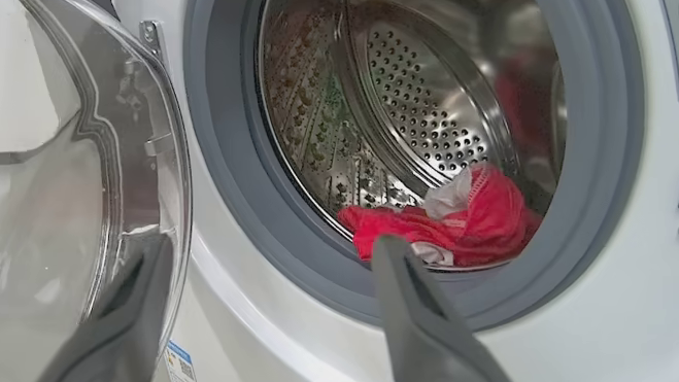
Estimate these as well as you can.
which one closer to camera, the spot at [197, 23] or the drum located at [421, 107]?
The spot at [197, 23].
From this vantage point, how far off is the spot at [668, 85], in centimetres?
25.3 cm.
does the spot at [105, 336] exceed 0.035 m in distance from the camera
Yes.
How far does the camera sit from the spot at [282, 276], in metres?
0.486 m.
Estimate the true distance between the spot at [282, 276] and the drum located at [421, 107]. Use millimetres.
374 mm.
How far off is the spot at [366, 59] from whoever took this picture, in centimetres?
77.1 cm.
